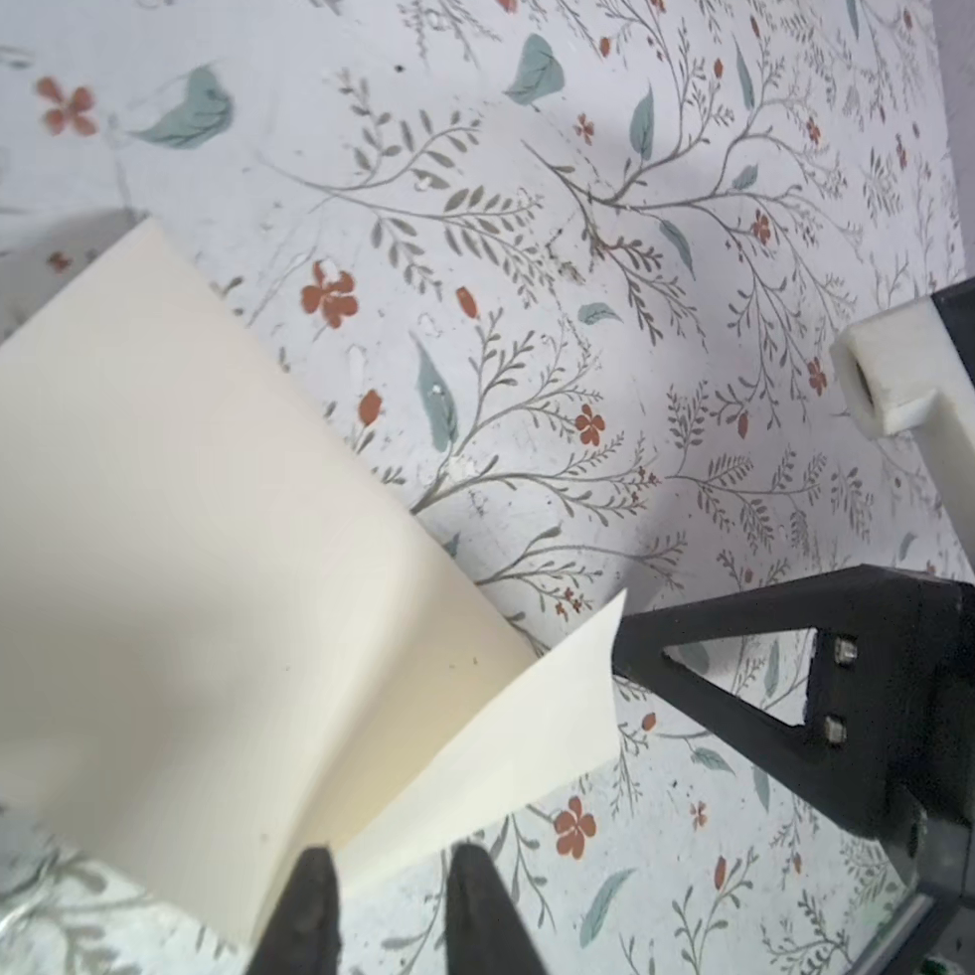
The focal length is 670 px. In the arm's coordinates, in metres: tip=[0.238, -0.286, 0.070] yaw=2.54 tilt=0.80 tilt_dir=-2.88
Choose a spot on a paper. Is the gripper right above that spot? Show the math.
Paper: at (201, 659)
Where the gripper would land: (242, 793)
Gap right in the image ~ -0.009 m
Gap up in the image ~ 0.025 m
Image right, in the arm's axes = (cos(yaw), sin(yaw)) = (cos(2.54), sin(2.54)) = (-0.824, 0.566)
Image up, in the arm's axes = (-sin(yaw), cos(yaw)) = (-0.566, -0.824)
Move = gap right * image right + gap up * image up = -0.009 * (-0.824, 0.566) + 0.025 * (-0.566, -0.824) = (-0.007, -0.026) m
Goal = tip + move = (0.238, -0.286) + (-0.007, -0.026) = (0.231, -0.312) m
Length of the move = sqrt((-0.007)**2 + (-0.026)**2) = 0.027 m
Lined up (within 0.02 m)? 0.027 >= 0.02, so no
